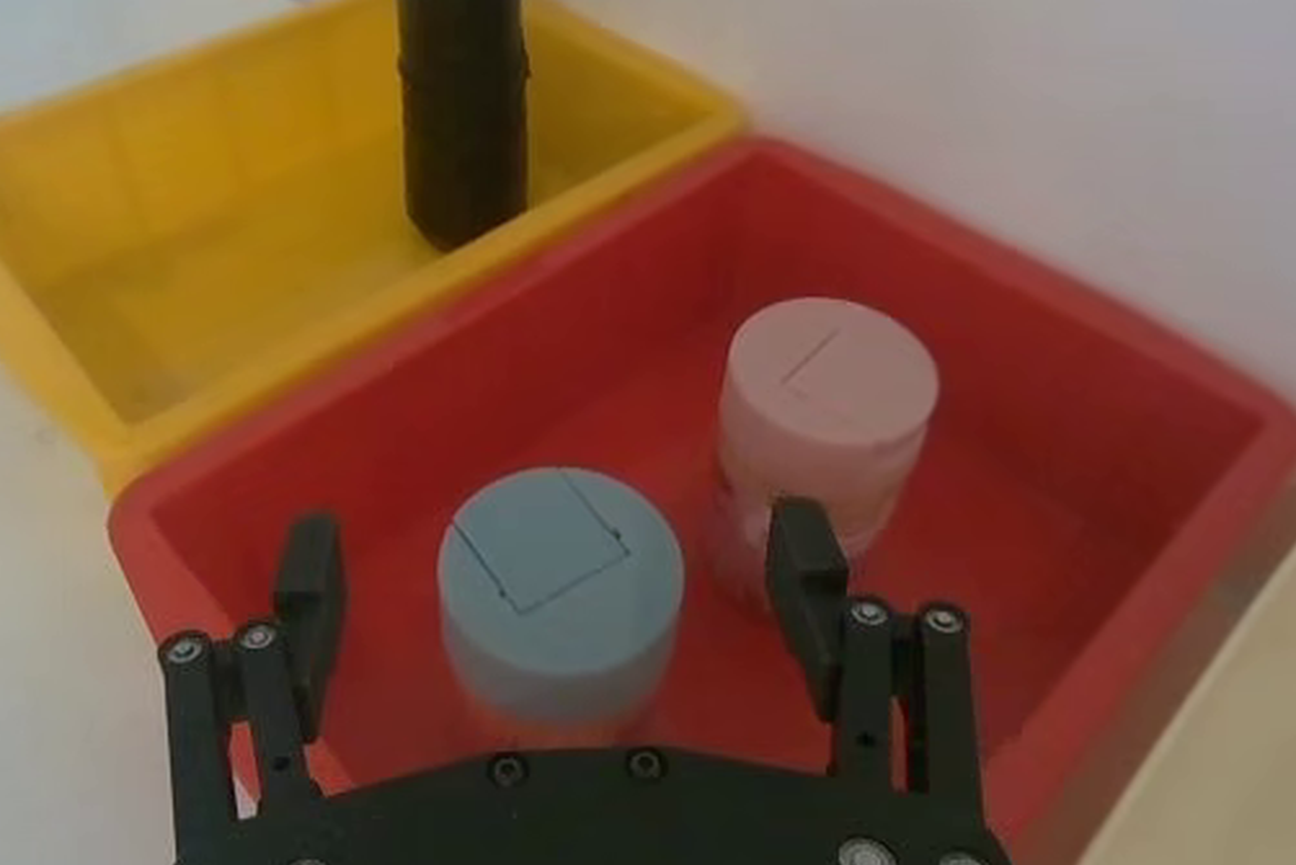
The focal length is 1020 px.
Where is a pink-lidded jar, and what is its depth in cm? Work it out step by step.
Position in the image: (827, 404)
Opposite edges: (718, 441), (922, 441)
Apparent span = 922 - 718 = 204 px
Physical span ≈ 4.7 cm
Depth = focal length · physical span / apparent span = 1020 · 4.7 / 204 = 23.5 cm
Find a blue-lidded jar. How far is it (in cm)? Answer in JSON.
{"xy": [561, 590], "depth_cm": 19.8}
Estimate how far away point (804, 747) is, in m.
0.25
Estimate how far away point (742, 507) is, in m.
0.26
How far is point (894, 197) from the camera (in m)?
0.31
